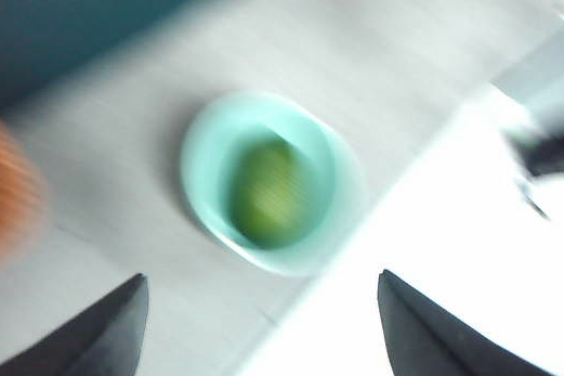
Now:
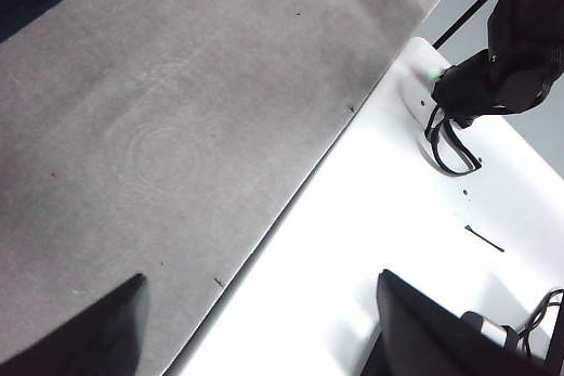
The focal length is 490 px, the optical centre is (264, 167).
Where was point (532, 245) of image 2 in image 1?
out of view
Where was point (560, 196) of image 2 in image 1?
out of view
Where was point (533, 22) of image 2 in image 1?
out of view
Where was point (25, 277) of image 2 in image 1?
hidden
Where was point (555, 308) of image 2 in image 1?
out of view
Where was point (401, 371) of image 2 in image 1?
on the gripper
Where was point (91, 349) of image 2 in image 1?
on the gripper
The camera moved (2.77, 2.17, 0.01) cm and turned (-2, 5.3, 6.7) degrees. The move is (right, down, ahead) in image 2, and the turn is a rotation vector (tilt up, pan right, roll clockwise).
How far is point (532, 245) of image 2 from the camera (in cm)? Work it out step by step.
Match in image 1: out of view, so can't triangulate
Estimated depth ≈ 55.0 cm
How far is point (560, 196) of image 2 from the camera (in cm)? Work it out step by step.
Match in image 1: out of view, so can't triangulate
Estimated depth ≈ 59.8 cm
